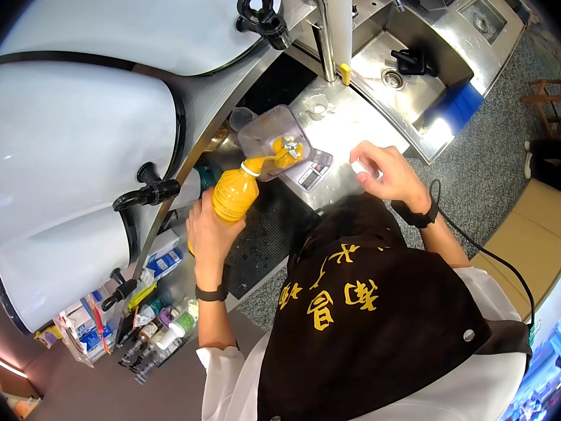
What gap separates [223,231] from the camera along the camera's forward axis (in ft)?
1.337

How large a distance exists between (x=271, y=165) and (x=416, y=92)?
71.9 centimetres

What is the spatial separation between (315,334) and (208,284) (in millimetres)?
239

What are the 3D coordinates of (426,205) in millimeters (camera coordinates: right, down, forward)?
(260, -12, 319)

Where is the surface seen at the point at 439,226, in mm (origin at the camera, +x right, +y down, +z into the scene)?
(285, 25, 309)

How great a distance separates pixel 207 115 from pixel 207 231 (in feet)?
0.683

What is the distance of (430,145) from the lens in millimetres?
524

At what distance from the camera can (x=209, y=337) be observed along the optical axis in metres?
0.362

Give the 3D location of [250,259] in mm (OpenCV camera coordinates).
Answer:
(-109, 179, 767)

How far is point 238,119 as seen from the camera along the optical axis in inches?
23.51

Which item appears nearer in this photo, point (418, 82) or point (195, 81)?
point (195, 81)

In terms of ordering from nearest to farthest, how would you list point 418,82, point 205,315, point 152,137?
point 152,137, point 205,315, point 418,82

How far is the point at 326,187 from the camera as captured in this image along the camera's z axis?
0.641 meters

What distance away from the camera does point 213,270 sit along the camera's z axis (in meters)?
0.376

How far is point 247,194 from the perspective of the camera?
15.99 inches

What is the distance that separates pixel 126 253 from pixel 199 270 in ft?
0.589

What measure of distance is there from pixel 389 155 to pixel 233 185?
27.7 centimetres

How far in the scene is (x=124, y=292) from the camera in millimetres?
335

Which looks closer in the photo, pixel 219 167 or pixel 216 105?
pixel 216 105

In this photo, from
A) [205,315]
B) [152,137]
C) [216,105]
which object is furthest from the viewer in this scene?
[205,315]

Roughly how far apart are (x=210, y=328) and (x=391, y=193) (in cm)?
41.6

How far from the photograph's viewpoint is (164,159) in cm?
27.7

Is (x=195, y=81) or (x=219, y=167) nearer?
(x=195, y=81)
